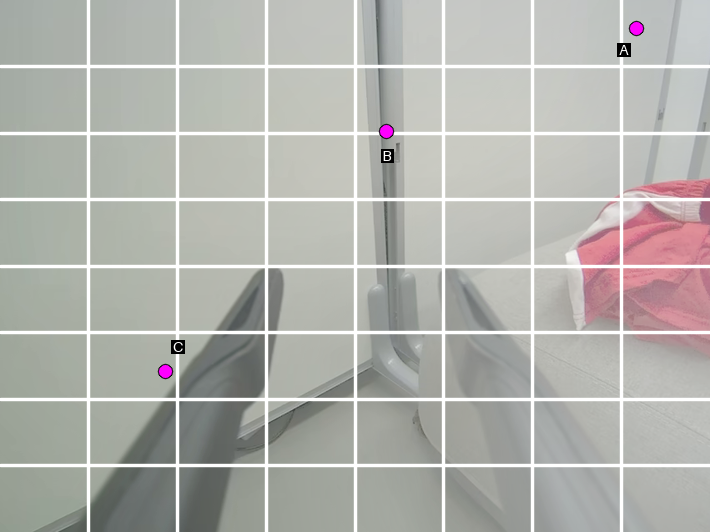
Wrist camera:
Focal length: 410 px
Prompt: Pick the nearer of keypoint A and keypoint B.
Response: Keypoint B

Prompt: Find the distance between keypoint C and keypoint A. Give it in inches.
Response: 55.4 inches

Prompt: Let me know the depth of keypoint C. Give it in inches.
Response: 23.8 inches

